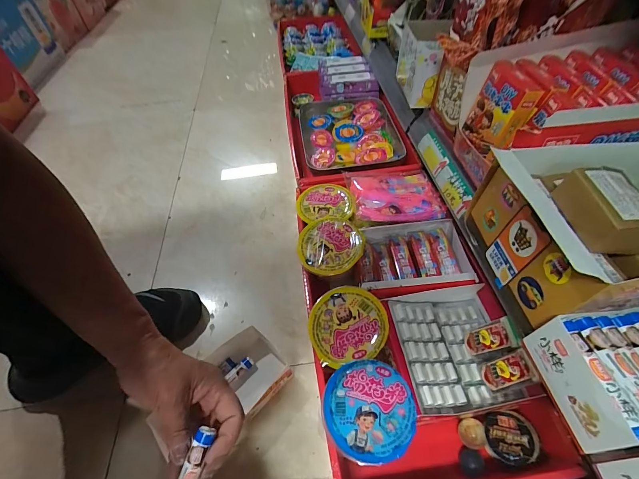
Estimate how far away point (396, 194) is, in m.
0.496
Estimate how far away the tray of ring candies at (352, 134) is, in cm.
68.3
